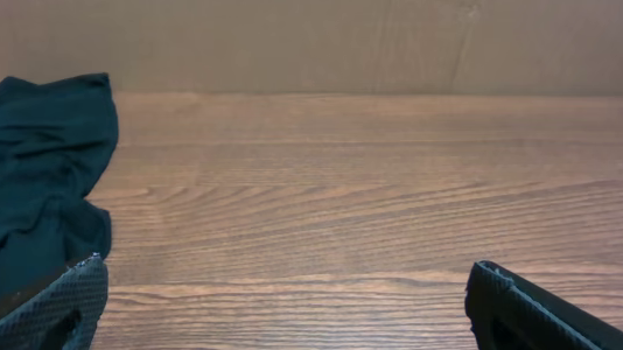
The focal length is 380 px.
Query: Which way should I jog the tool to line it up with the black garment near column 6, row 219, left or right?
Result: left
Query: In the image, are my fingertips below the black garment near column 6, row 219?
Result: yes
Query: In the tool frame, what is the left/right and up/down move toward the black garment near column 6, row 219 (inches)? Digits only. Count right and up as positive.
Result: -8.9, -4.6
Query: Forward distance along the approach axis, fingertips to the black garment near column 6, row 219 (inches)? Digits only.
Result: 6.7
